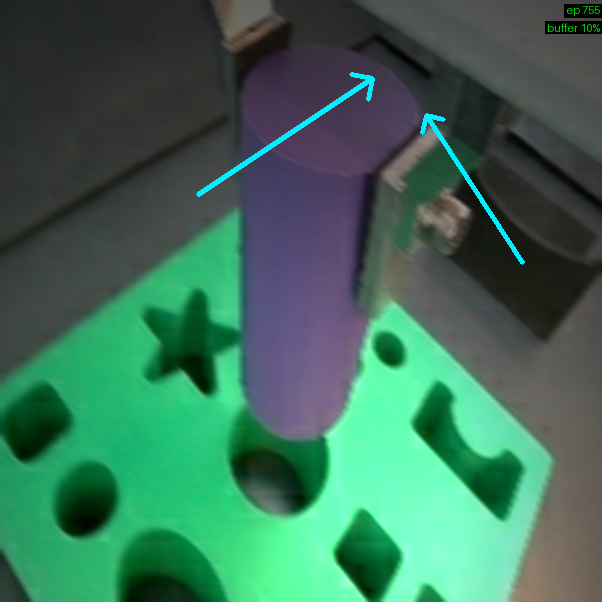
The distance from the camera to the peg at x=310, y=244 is 121 millimetres.
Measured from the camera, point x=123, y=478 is 205 millimetres away.
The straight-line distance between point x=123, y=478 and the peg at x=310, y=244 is 140 millimetres.
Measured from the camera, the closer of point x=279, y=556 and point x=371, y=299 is point x=371, y=299.
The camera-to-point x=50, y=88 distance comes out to 330 millimetres.
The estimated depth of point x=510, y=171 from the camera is 467 millimetres.
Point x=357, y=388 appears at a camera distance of 264 millimetres.
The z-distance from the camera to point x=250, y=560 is 201 millimetres.
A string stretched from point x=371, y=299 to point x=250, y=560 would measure 122 millimetres.
